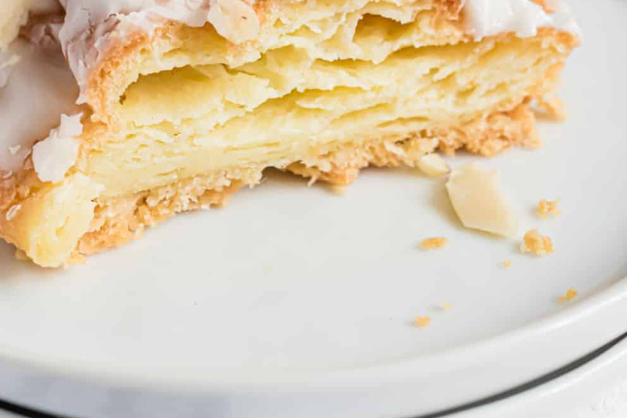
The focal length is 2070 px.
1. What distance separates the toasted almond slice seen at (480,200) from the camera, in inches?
13.4 inches.
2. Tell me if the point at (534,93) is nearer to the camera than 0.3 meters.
Nope.
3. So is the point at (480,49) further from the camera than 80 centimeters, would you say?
Nope.
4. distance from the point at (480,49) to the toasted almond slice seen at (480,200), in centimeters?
2.7 centimeters.
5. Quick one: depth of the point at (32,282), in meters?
0.325 meters.
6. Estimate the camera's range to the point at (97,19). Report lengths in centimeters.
33.1 centimeters.
